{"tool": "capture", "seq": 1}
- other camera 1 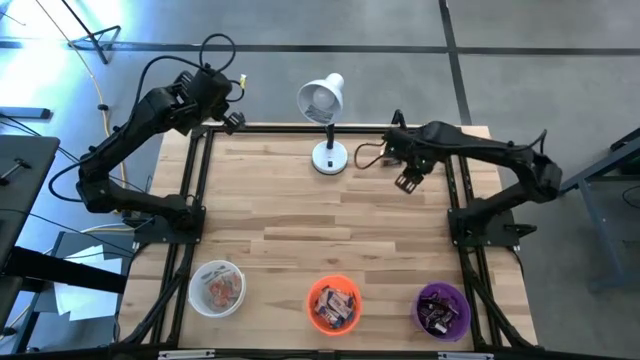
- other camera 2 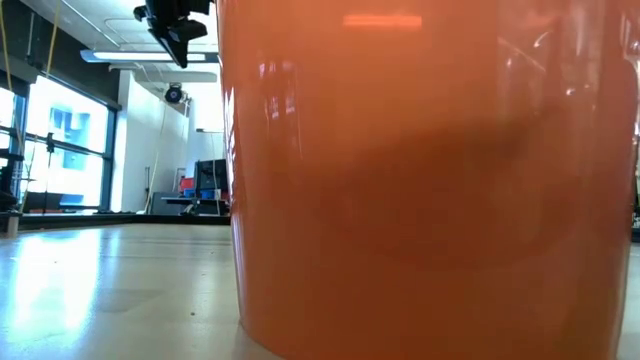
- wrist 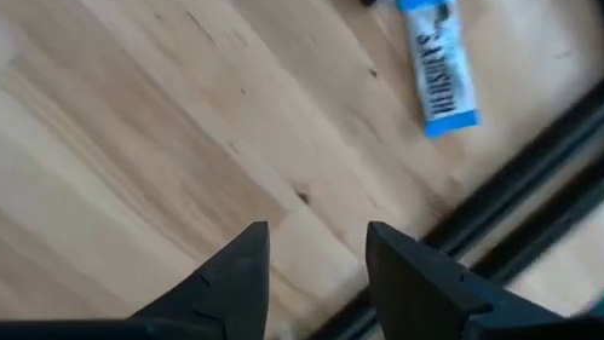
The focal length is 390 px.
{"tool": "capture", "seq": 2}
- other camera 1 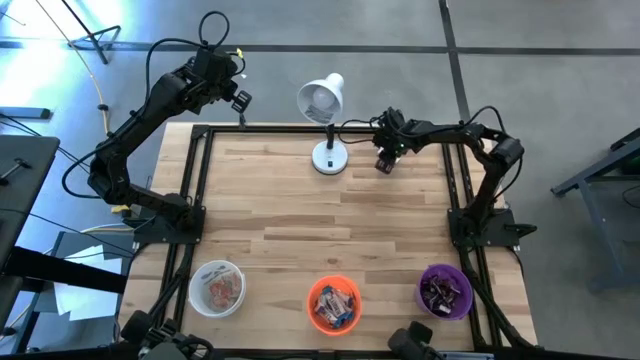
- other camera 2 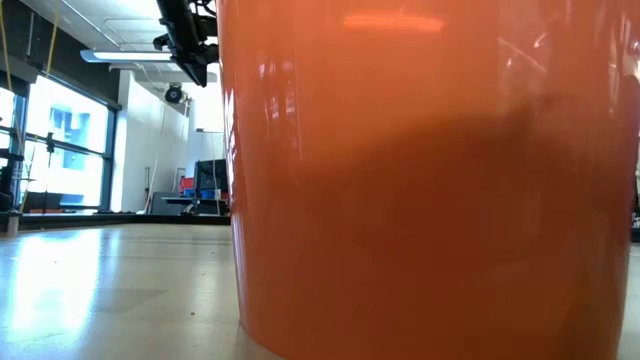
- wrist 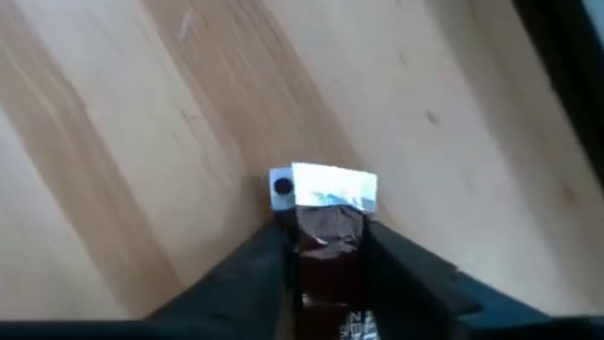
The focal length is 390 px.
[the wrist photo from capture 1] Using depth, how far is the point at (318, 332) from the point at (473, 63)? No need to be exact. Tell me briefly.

Roughly 9in.

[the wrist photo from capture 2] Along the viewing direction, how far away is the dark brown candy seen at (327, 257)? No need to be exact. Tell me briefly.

Roughly 3in.

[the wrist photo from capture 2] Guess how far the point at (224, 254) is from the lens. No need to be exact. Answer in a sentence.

Its depth is about 3in.

